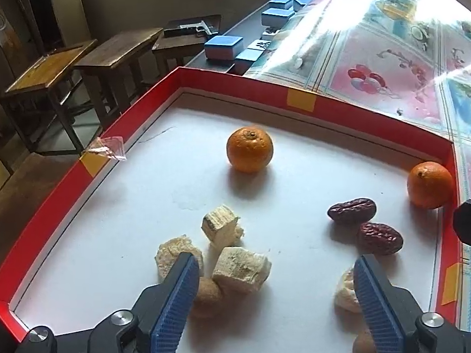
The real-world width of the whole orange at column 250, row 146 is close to 3.2 centimeters.
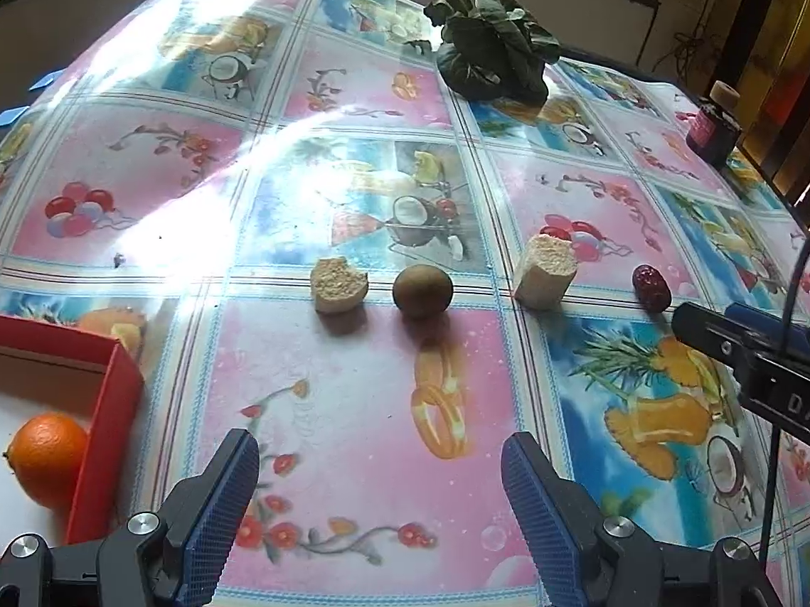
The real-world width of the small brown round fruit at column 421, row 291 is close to 2.6 centimeters.
